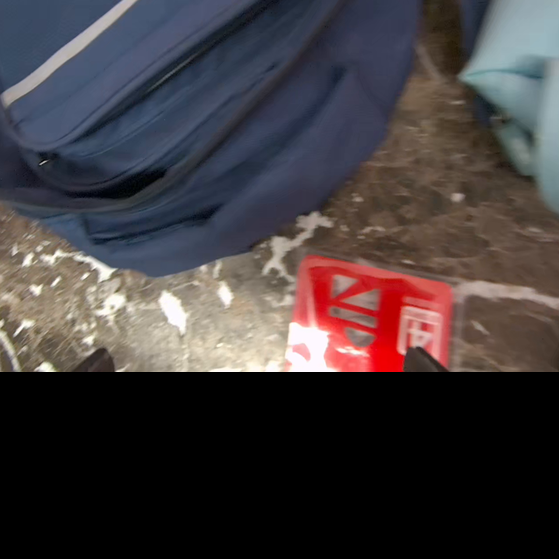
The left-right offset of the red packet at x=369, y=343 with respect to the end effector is 6.1 cm to the right.
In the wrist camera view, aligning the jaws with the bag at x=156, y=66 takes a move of 5.0 cm to the left and 6.3 cm up.
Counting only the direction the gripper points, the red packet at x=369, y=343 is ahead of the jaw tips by 4.0 cm.
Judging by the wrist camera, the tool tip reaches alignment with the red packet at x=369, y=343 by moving down.
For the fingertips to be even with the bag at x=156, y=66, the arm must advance 10.1 cm.
